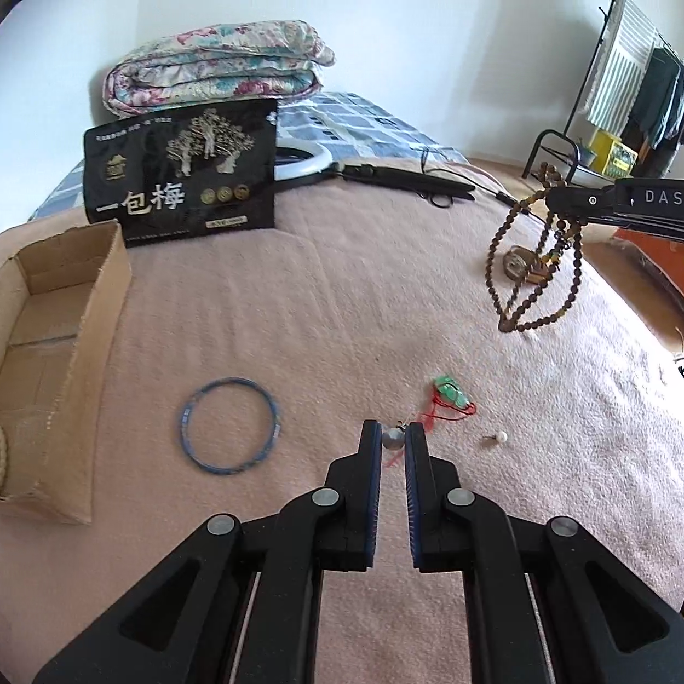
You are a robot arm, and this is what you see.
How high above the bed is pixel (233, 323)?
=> 0 centimetres
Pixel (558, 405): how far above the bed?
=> 0 centimetres
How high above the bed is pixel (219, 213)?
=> 3 centimetres
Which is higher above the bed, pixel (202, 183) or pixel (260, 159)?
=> pixel (260, 159)
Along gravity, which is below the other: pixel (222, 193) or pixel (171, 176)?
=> pixel (222, 193)
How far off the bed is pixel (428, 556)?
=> 13 centimetres
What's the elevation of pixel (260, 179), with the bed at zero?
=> 6 centimetres
